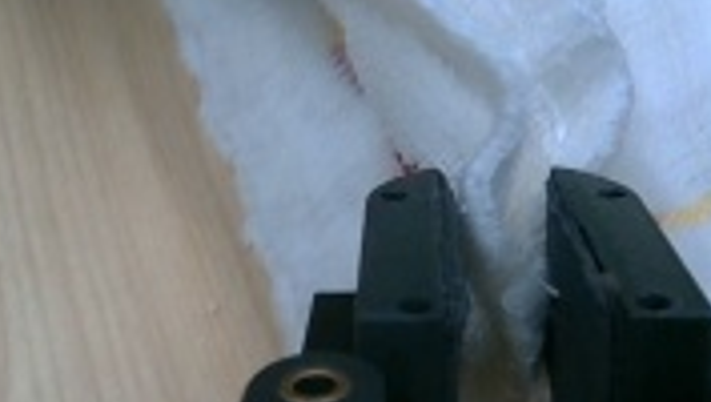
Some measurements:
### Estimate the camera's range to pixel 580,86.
104 mm

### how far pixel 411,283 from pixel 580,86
42 mm

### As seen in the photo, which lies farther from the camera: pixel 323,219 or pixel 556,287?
pixel 323,219

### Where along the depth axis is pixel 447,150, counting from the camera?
103 mm

